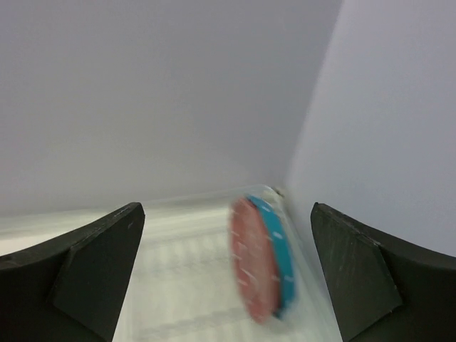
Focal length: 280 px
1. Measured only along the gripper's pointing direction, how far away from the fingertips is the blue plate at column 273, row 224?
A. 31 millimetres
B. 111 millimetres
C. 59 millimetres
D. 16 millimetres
B
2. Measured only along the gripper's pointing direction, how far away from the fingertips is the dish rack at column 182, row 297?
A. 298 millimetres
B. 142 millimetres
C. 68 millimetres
C
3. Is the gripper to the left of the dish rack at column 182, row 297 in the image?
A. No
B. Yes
A
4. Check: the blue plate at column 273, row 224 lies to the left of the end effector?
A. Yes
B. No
B
